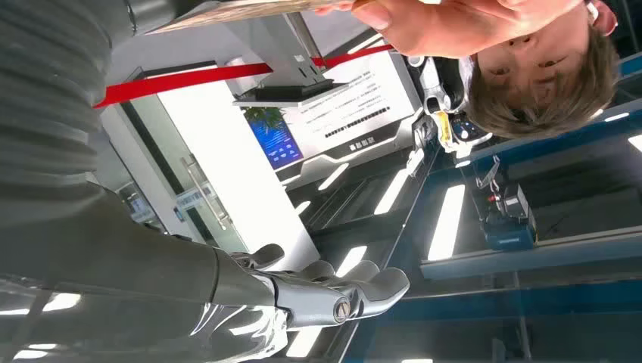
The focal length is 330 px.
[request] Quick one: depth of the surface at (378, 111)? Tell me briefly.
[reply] Approximately 6.41 m.
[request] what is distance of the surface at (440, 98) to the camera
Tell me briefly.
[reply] Maybe 1.80 m.
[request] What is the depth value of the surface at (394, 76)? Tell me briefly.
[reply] It's roughly 6.38 m from the lens.
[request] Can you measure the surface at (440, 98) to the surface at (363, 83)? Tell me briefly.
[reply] approx 4.82 m
